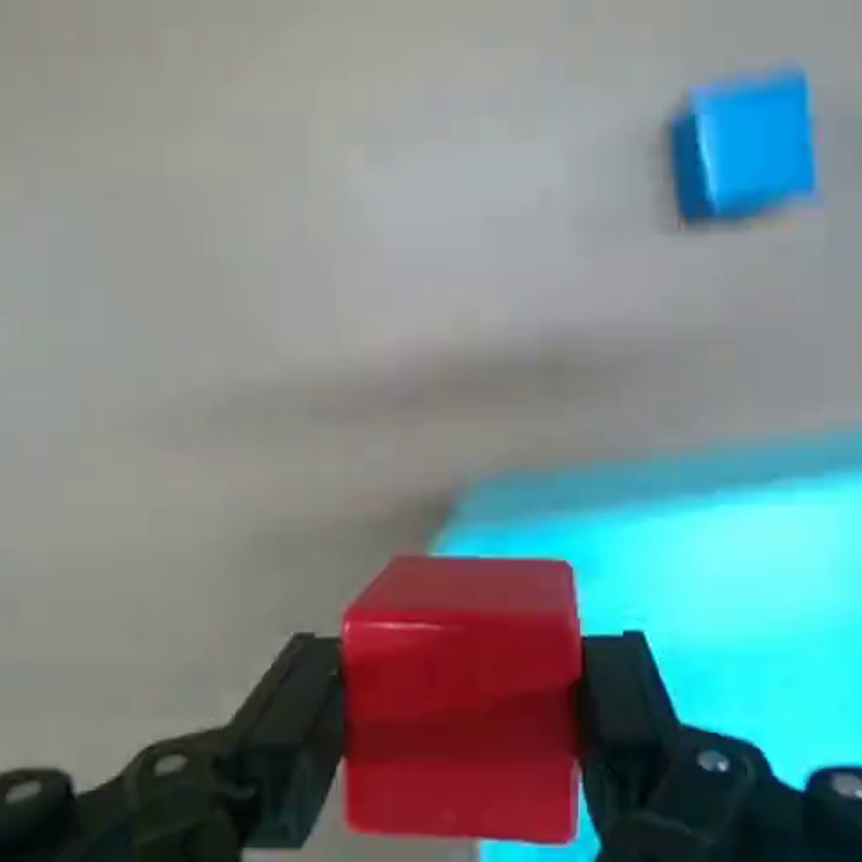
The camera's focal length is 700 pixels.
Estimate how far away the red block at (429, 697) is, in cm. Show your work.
Actual size ~ 4.1 cm
Edge pixels: (346, 695), (573, 702)
Size in the image = sqrt((573 - 346)**2 + (702 - 695)**2) = 227 px
Distance = focal length * actual size / size in the image = 700 * 4.1 / 227 = 12.6 cm
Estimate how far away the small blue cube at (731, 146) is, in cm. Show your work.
Actual size ~ 6.3 cm
Edge pixels: (673, 152), (812, 138)
Size in the image = sqrt((812 - 673)**2 + (152 - 138)**2) = 140 px
Distance = focal length * actual size / size in the image = 700 * 6.3 / 140 = 31.5 cm
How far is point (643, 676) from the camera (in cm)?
12.3
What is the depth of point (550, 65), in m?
0.328
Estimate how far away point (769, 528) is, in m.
0.382
